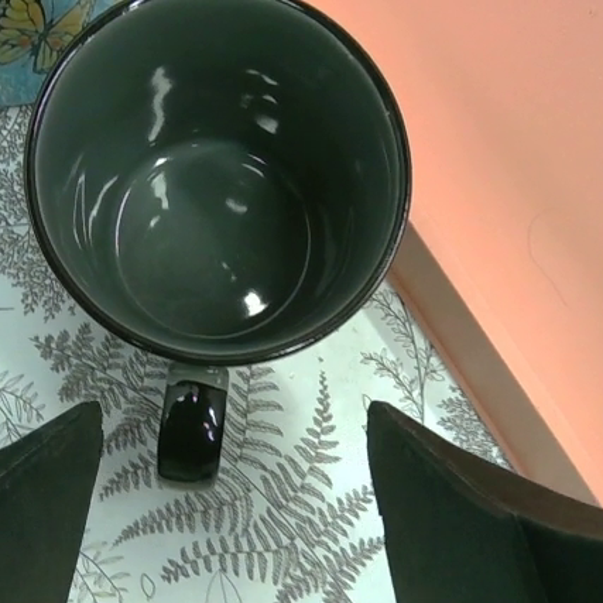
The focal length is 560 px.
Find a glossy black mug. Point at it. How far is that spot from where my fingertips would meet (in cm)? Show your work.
Where the fingertips would meet: at (232, 416), depth: about 14.9 cm
Glossy black mug: at (216, 177), depth: about 19.6 cm
Forward = object depth - fingertip depth = 19.6 - 14.9 = 4.7 cm
Right of the fingertips: about -0.6 cm
Down from the fingertips: about -7.8 cm
Total distance = sqrt(forward^2 + right^2 + down^2) = sqrt(4.7^2 + (-0.6)^2 + (-7.8)^2) = 9.1 cm
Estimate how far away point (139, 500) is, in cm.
21.0
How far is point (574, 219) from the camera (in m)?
0.209
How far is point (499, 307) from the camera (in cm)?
20.6
